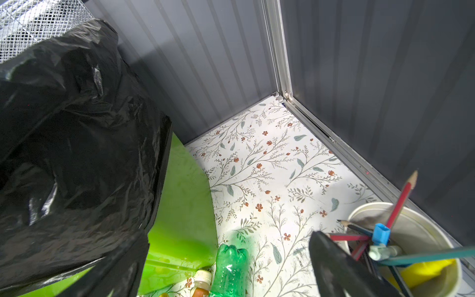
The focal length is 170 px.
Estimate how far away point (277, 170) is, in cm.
42.1
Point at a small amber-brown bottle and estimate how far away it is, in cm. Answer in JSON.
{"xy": [203, 275], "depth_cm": 31.8}
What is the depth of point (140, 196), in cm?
18.5
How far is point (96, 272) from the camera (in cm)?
6.5
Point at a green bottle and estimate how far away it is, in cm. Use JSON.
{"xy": [233, 258], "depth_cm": 29.7}
